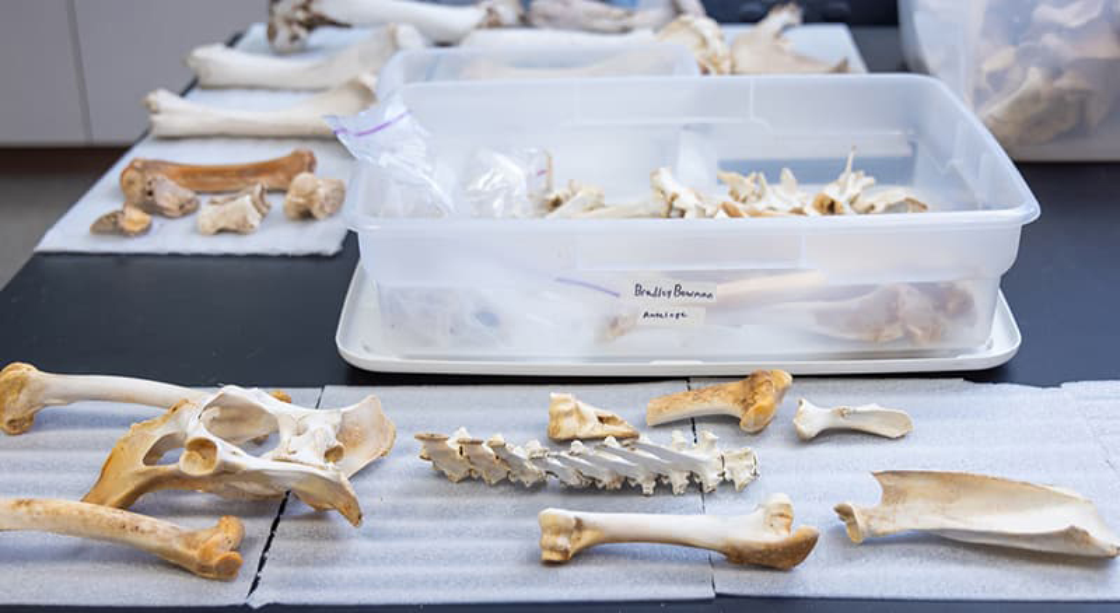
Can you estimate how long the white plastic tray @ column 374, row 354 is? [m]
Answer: Around 0.6 m long.
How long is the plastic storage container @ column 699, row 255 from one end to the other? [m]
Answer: About 0.6 m, I think.
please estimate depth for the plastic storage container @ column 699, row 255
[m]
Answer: Its depth is about 1.5 m.
